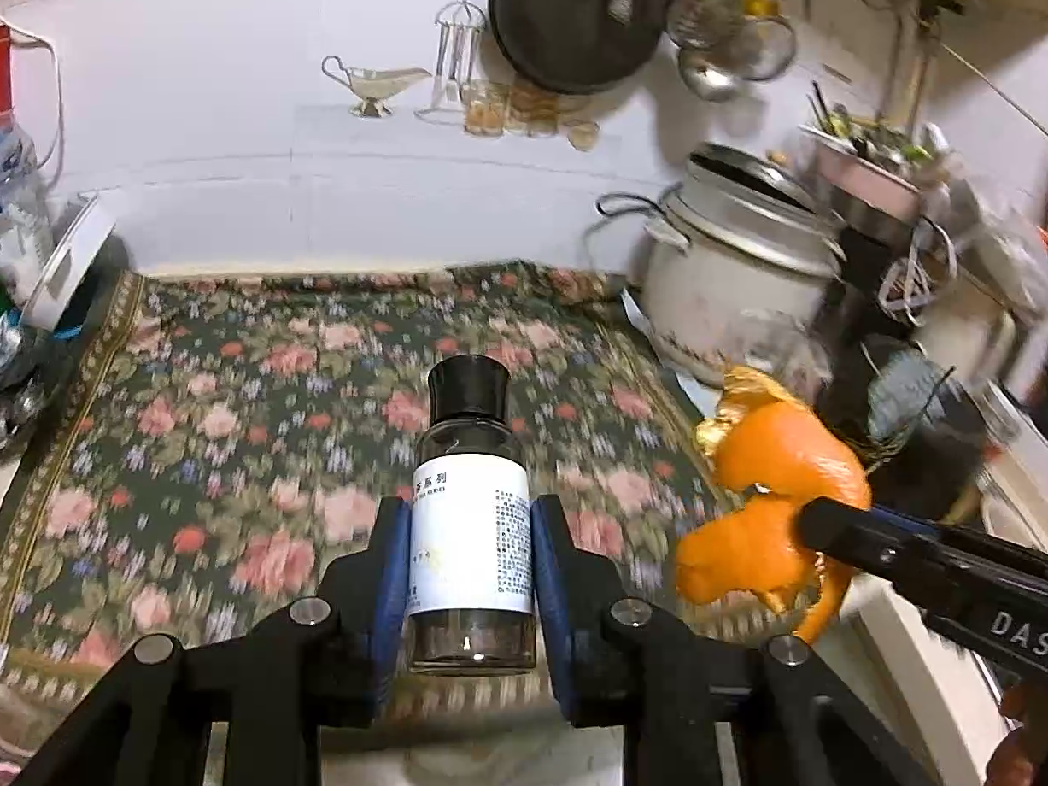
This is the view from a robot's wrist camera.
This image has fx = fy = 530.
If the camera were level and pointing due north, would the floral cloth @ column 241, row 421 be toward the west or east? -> west
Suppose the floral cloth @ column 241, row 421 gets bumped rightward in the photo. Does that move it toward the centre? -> yes
